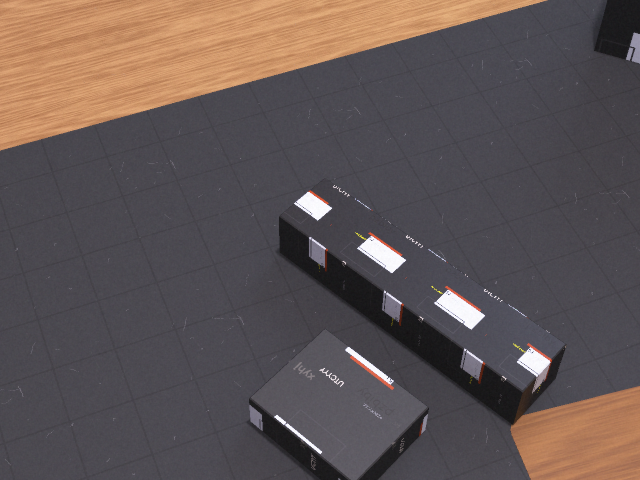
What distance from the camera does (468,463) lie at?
28.60 inches

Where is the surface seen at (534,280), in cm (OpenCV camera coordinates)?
(14.9, 2.8, 81.3)

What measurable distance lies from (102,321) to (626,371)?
349 mm

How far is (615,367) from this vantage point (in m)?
0.77

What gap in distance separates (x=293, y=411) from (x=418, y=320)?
0.10 meters

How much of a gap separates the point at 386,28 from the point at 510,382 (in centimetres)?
136.3

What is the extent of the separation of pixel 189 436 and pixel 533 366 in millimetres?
218

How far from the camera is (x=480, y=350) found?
0.73 m

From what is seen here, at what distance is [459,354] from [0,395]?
29.4 cm

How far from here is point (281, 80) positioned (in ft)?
3.05

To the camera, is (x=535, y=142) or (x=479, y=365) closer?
(x=479, y=365)

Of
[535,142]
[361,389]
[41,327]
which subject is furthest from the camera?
[535,142]

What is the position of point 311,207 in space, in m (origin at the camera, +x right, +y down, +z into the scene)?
(-0.006, -0.022, 0.795)

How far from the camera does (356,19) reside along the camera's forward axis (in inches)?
79.31

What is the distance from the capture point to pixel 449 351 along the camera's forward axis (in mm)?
741

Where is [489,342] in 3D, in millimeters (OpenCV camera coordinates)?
(105, 64, 731)

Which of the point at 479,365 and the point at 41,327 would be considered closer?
the point at 479,365

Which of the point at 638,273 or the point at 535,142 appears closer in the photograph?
the point at 638,273

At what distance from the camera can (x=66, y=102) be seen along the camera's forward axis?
188.4cm

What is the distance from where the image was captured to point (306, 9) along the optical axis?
2028mm

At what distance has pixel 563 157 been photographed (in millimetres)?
884

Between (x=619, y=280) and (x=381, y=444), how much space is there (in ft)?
0.74

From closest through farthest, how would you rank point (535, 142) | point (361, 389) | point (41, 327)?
point (361, 389) < point (41, 327) < point (535, 142)
